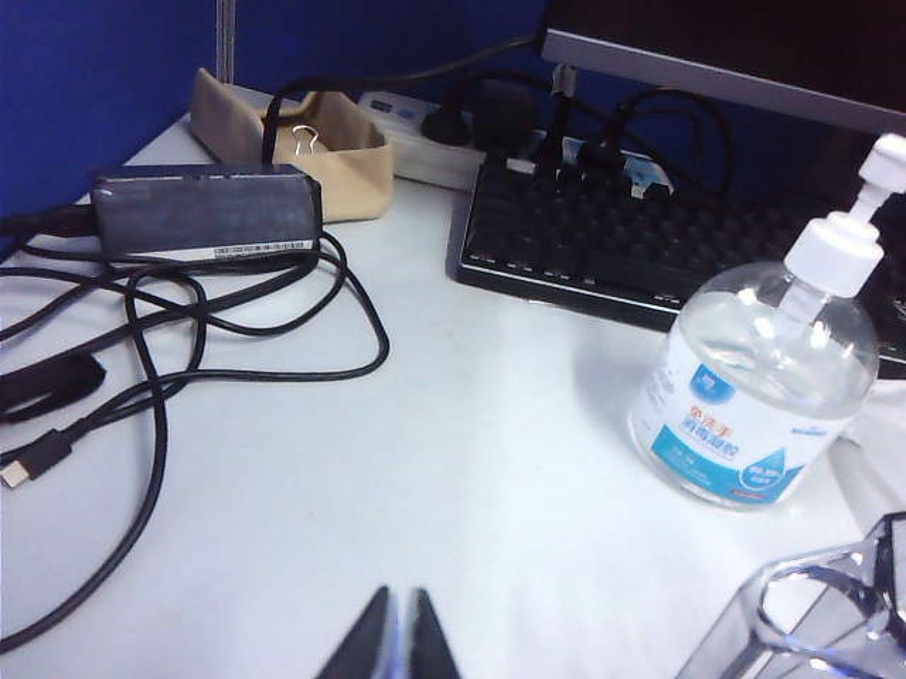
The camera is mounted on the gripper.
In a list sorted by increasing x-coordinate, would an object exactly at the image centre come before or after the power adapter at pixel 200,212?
After
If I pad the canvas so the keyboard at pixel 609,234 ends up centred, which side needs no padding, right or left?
Left
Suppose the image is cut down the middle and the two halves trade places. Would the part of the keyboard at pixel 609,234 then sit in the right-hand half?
No
